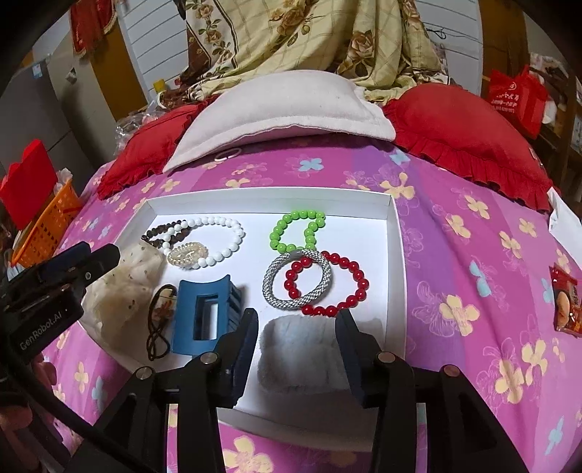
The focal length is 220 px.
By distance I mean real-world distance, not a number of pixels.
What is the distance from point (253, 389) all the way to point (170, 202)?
0.26 metres

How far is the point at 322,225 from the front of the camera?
222 mm

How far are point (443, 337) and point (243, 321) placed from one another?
0.478 feet

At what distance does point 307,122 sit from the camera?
0.965 feet

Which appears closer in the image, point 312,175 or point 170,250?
point 170,250

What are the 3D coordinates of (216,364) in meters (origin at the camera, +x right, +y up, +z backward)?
(-0.029, -0.040, -0.075)

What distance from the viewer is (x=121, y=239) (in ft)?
0.81

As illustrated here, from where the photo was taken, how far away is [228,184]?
31.1 centimetres

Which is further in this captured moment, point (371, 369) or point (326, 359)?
point (326, 359)

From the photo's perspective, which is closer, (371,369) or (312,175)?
(371,369)

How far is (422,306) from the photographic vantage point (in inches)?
6.15

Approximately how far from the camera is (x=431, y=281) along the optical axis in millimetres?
167

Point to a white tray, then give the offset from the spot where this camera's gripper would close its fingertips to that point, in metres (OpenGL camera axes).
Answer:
(269, 195), offset (-0.026, 0.105, -0.105)

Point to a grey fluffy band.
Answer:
(302,353)

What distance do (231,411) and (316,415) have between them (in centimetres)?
6.0

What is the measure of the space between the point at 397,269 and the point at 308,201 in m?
0.12

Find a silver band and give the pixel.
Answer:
(273, 287)

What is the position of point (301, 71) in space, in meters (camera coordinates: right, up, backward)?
(0.018, 0.399, -0.355)

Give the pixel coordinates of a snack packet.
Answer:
(566, 302)

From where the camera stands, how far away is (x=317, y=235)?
0.719 feet

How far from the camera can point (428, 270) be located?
0.17m
